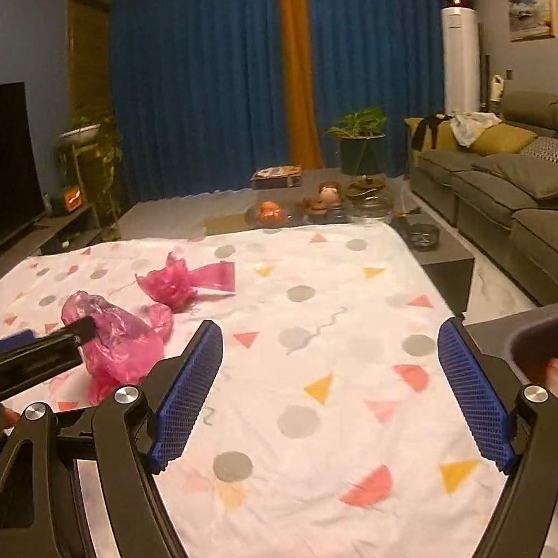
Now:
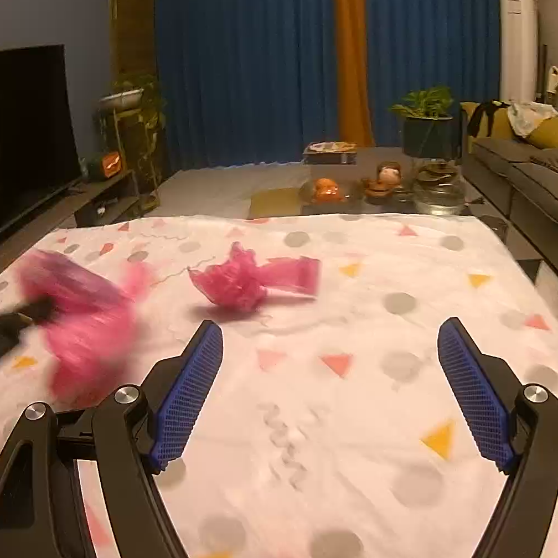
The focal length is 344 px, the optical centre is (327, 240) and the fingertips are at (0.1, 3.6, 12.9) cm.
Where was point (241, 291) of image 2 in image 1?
[174, 289]
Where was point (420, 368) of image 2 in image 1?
[310, 339]
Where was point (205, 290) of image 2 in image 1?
[148, 290]
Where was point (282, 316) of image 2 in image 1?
[207, 308]
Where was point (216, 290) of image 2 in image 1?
[156, 290]
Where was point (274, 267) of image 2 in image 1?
[201, 270]
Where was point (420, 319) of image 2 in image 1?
[316, 304]
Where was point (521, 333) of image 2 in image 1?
[404, 310]
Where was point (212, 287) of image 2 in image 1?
[152, 288]
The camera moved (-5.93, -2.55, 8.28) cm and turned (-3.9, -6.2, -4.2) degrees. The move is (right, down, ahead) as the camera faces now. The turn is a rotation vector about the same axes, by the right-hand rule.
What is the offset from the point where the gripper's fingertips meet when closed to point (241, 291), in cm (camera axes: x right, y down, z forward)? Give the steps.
Same point in image 1: (174, 289)
Lens distortion: too large to triangulate
Estimated depth: about 29.7 cm
Right of the camera: about -7.7 cm
Down from the camera: about 4.5 cm
From the fingertips = (right, down, depth) - fingertips = (-7.7, 4.5, 29.7) - (0.1, 3.6, 12.9) = (-7.8, 0.9, 16.8) cm
Would the fingertips close on that exact spot? no
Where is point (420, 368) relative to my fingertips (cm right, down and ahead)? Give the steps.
Same point in image 1: (310, 339)
Lens distortion: too large to triangulate
Estimated depth: about 24.4 cm
Right of the camera: about 7.1 cm
Down from the camera: about 9.8 cm
From the fingertips = (right, down, depth) - fingertips = (7.1, 9.8, 24.4) - (0.1, 3.6, 12.9) = (7.0, 6.2, 11.5) cm
Would the fingertips close on that exact spot? no
